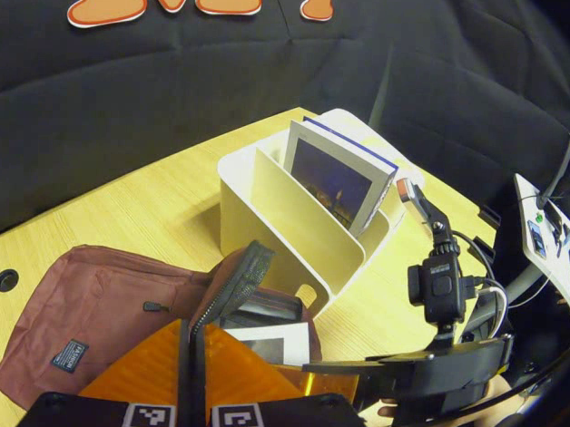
How far away does the spot at pixel 163,106 sit from the point where this was shot, in centimeters? 49.7
At what distance from the camera does the spot at pixel 404,127 appear, in centimeters? 132.7
The spot at pixel 58,370 — depth, in centimeters? 20.9
How much distance separates the camera from the spot at pixel 181,414, in centimeters? 6.2
I'm checking: the spot at pixel 139,163 further than 30 cm from the camera? Yes.
